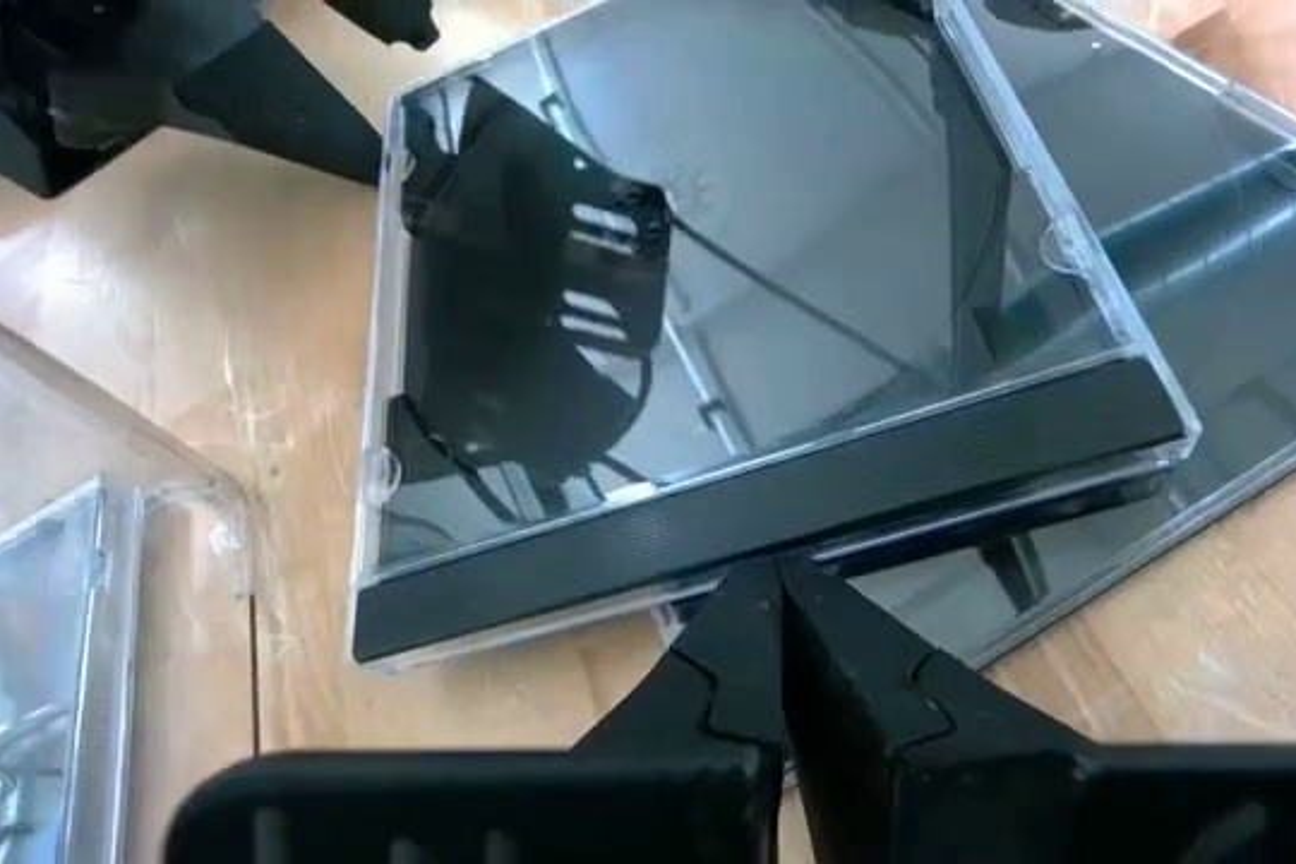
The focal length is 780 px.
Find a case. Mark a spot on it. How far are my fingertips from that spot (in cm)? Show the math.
Where the fingertips would meet: pixel (767, 575), depth ≈ 11.0 cm
Case: pixel (728, 214), depth ≈ 16.5 cm
Forward = object depth - fingertip depth = 16.5 - 11.0 = 5.5 cm
Right of the fingertips ≈ -0.3 cm
Down from the fingertips ≈ -6.7 cm
Total distance = sqrt(forward^2 + right^2 + down^2) = sqrt(5.5^2 + (-0.3)^2 + (-6.7)^2) = 8.7 cm
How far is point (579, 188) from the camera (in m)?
0.182
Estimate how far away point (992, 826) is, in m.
0.044
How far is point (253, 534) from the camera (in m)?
0.175
